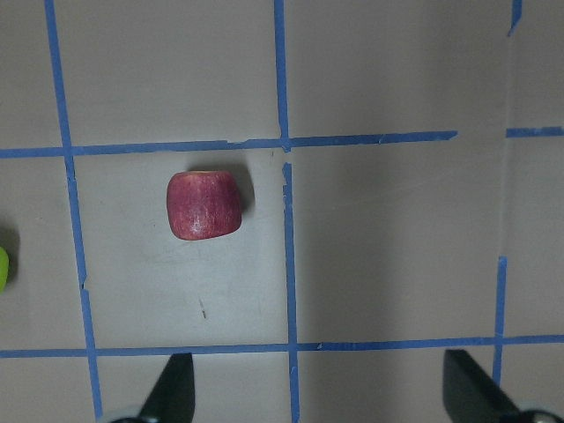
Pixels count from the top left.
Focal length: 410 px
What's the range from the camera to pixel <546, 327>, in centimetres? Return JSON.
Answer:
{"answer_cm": 47.1}
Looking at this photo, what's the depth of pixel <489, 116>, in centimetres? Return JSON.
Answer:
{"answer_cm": 43.2}
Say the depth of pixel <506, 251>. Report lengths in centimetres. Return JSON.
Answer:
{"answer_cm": 45.7}
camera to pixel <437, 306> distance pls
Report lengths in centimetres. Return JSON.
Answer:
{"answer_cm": 46.9}
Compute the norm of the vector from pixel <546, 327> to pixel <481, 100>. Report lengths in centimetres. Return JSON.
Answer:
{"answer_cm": 27.2}
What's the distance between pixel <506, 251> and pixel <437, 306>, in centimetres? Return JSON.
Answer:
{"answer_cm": 9.7}
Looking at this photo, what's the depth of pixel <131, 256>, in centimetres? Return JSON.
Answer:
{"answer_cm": 46.6}
